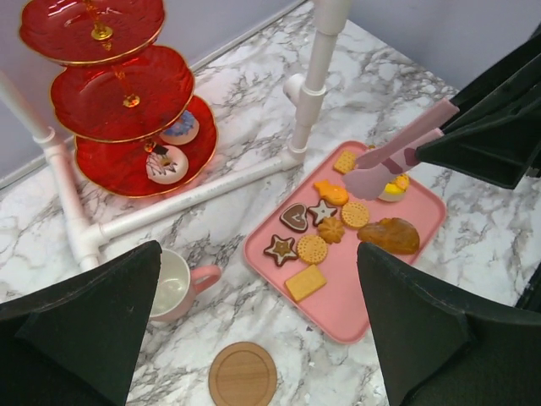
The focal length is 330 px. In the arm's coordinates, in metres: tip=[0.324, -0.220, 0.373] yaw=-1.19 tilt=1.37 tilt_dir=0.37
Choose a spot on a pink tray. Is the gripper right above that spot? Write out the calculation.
Pink tray: pixel (336, 308)
Where the gripper would land: (254, 342)
Error right in the image: about 0.120 m
Error up in the image: about 0.048 m
Image right, in the arm's axes = (cos(yaw), sin(yaw)) = (cos(-1.19), sin(-1.19)) = (0.372, -0.928)
Image up, in the arm's axes = (-sin(yaw), cos(yaw)) = (0.928, 0.372)
Move = error right * image right + error up * image up = 0.120 * (0.372, -0.928) + 0.048 * (0.928, 0.372) = (0.089, -0.094) m
New position = tip + move = (0.324, -0.220) + (0.089, -0.094) = (0.413, -0.314) m
Distance to move = sqrt(0.089^2 + (-0.094)^2) = 0.129 m
Lined up (within 0.02 m)? 0.129 >= 0.02, so no
